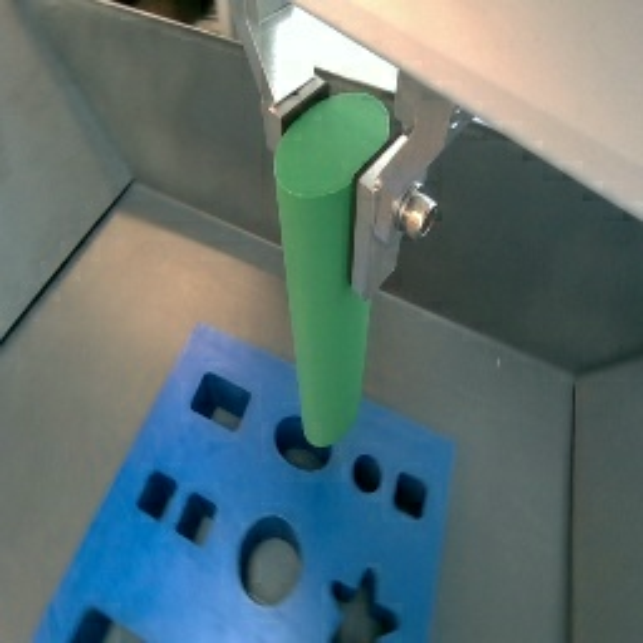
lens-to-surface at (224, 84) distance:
37.8 cm.
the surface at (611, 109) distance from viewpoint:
6.2 cm.
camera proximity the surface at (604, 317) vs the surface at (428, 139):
The surface at (428, 139).
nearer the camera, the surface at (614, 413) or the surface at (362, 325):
The surface at (362, 325).
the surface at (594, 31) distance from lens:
6.2 cm.
